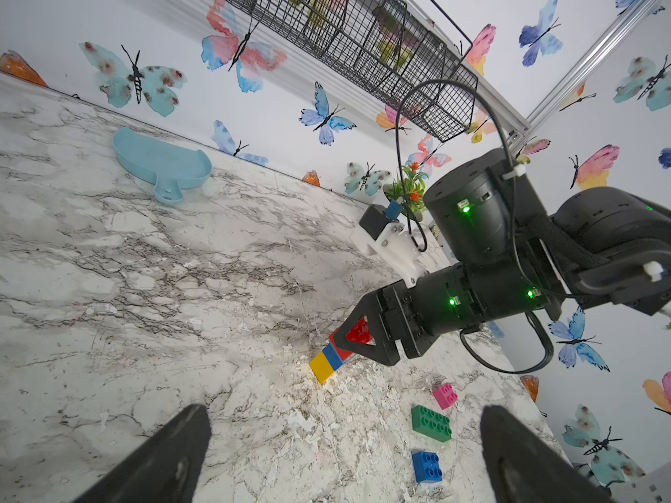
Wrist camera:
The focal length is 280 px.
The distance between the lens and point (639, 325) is 59.0 cm.
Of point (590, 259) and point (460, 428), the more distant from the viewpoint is point (460, 428).
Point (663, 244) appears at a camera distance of 16.6 cm.
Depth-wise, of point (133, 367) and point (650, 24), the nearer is point (133, 367).
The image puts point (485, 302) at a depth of 23.0 cm.
